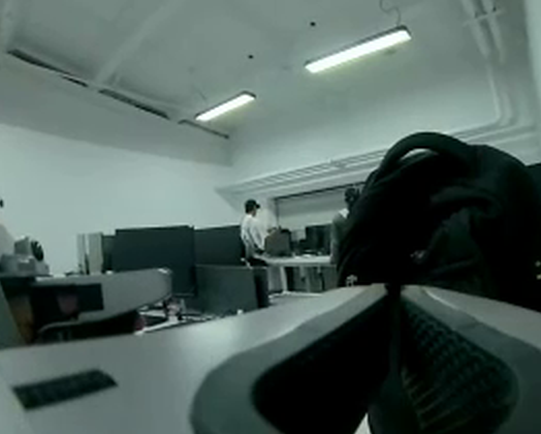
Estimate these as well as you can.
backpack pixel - <453, 207>
